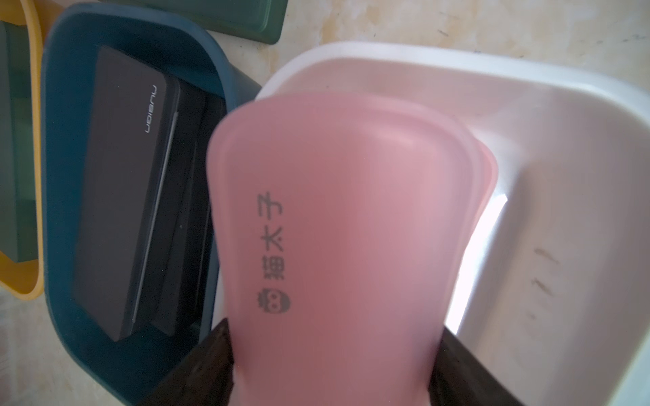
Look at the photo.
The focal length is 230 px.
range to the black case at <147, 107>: 5.2 inches.
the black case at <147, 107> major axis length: 7.2 inches.
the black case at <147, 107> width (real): 2.8 inches.
